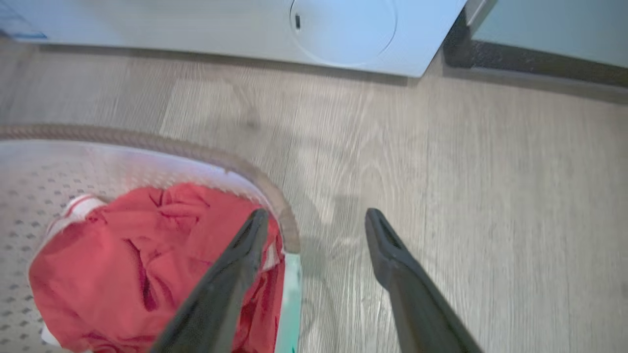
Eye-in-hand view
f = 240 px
Q1. Depth reading at the spot at pixel (394, 176)?
[a] 21 centimeters
[b] 70 centimeters
[c] 31 centimeters
[d] 46 centimeters
A1. c

Q2. The spot at pixel (159, 55) and the spot at pixel (537, 199): which is further from the camera?
[a] the spot at pixel (537, 199)
[b] the spot at pixel (159, 55)
A2. b

Q3. Check which of the spot at pixel (532, 284) and the spot at pixel (143, 302) is farther from the camera.
[a] the spot at pixel (532, 284)
[b] the spot at pixel (143, 302)
A3. a

